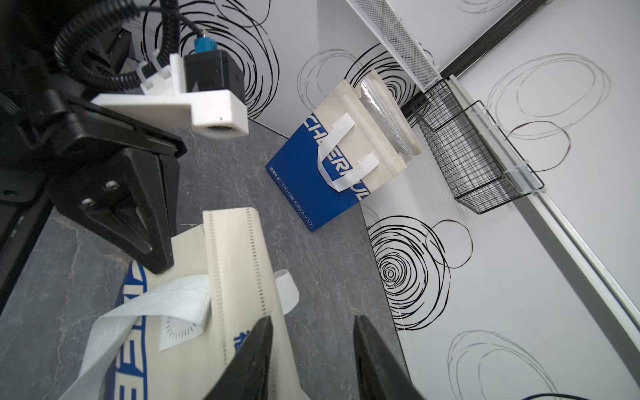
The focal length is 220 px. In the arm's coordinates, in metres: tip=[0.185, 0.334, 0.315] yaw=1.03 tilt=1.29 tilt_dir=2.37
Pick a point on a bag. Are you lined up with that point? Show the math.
Bag: at (236, 277)
Spot straight below the gripper: (158, 385)
Error right in the image ≈ -0.022 m (measured in the arm's xy plane; from this camera angle, the point appears right of the landing spot)
Error up in the image ≈ 0.031 m
Image right, in the arm's axes = (cos(yaw), sin(yaw)) = (cos(1.03), sin(1.03)) = (0.515, 0.857)
Image up, in the arm's axes = (-sin(yaw), cos(yaw)) = (-0.857, 0.515)
Move = error right * image right + error up * image up = -0.022 * (0.515, 0.857) + 0.031 * (-0.857, 0.515) = (-0.038, -0.003) m
Target = tip + move = (0.185, 0.334) + (-0.038, -0.003) = (0.147, 0.331) m
Distance to move = sqrt((-0.038)^2 + (-0.003)^2) = 0.038 m
Lined up (within 0.02 m)? 0.038 >= 0.02, so no
